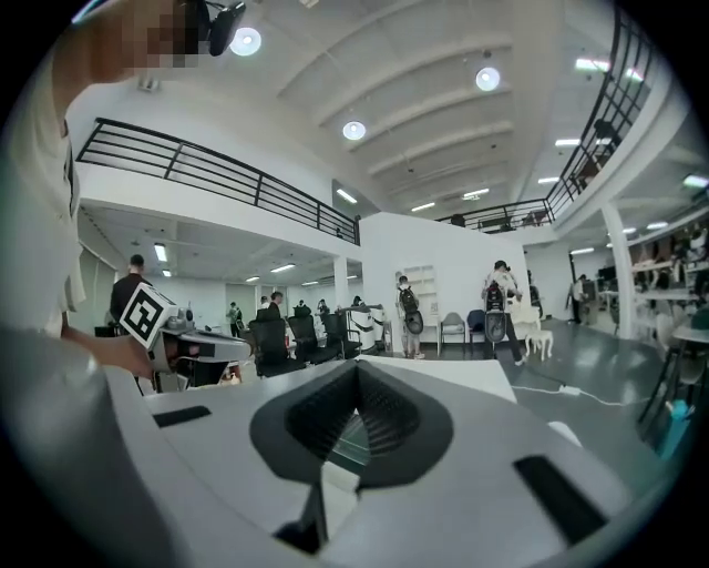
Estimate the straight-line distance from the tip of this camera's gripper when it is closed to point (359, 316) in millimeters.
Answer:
3111

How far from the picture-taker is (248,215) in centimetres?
223.1

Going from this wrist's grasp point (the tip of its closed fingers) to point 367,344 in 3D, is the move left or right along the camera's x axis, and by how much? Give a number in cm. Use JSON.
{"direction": "right", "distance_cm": 20.6}

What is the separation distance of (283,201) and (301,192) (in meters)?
0.509

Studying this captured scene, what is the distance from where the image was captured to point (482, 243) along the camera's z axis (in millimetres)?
3085

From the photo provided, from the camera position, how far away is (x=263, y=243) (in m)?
3.228

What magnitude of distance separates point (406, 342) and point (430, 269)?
169.6 cm

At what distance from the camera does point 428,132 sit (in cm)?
391.0

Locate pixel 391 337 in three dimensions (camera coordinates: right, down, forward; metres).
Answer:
(0.760, 1.236, 3.510)

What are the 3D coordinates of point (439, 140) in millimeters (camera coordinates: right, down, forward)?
(2611, -4464, 4052)

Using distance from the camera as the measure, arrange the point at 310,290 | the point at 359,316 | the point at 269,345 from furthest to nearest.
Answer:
the point at 310,290
the point at 359,316
the point at 269,345

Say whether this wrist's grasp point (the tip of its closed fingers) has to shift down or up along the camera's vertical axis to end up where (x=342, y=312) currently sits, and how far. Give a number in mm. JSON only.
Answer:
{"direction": "down", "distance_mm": 561}

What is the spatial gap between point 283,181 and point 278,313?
256.8 cm

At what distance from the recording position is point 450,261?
339.0 cm

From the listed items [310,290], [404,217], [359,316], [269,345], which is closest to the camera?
[269,345]

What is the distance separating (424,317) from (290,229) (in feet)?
10.882

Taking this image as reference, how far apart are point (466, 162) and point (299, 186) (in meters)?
5.753

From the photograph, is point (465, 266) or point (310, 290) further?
point (310, 290)

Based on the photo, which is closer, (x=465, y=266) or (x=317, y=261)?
(x=465, y=266)

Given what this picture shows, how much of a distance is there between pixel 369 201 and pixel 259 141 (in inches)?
163.26

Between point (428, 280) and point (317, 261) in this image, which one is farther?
point (317, 261)

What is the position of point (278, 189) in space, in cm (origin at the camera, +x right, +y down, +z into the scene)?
(-153.1, -180.2, 286.4)

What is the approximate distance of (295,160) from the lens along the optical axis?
130.37 inches

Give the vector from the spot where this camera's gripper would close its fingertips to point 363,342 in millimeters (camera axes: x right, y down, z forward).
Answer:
(140, 1089, 2915)

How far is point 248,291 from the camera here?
5.837 metres

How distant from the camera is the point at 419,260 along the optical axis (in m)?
3.727

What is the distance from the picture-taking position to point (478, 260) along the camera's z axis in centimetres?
310.7
